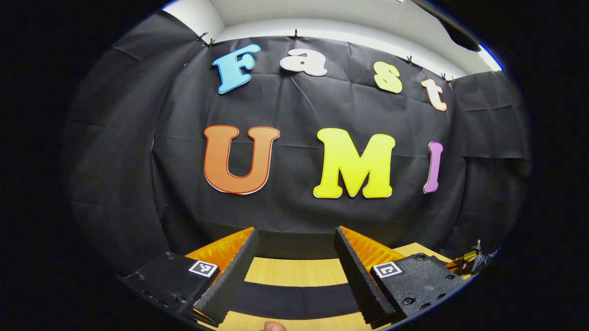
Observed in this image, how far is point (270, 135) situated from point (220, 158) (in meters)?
0.216

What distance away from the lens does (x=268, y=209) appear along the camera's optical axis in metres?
0.539

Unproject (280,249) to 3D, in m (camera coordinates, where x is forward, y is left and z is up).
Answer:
(0.538, 0.058, -0.370)

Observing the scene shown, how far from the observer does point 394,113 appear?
606mm

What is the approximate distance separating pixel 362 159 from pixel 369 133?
13.8 cm

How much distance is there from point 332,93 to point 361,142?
282 mm

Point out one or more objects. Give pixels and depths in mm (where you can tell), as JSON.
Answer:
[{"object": "table", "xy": [292, 272], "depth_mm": 452}, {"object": "dark band", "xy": [292, 300]}]

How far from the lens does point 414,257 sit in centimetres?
5.8

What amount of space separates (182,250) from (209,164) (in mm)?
510

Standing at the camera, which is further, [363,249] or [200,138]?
[200,138]

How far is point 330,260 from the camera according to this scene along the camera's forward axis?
54.0cm

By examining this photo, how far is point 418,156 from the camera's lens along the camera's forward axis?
58.5 centimetres

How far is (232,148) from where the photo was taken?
56.6 cm

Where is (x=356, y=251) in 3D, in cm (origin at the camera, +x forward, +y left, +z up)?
(9.0, -4.3, -6.9)

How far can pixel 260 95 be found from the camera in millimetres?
612

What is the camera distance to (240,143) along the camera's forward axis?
1.876 ft

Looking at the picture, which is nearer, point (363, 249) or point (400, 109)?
point (363, 249)

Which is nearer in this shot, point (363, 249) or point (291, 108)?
point (363, 249)
